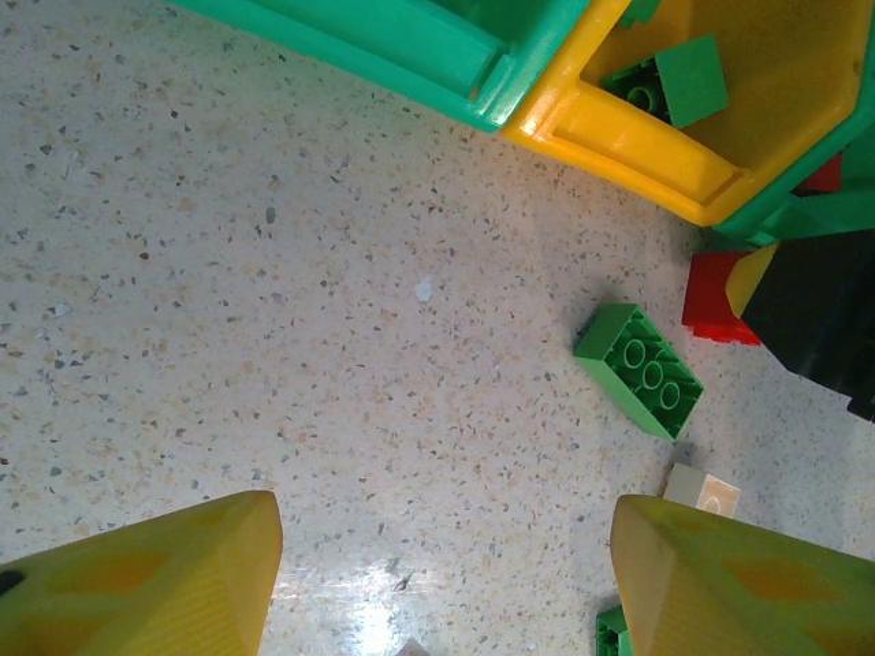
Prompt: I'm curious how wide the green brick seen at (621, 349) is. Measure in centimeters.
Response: approx. 3.6 centimeters

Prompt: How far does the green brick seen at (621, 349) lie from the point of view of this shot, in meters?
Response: approx. 0.233 meters

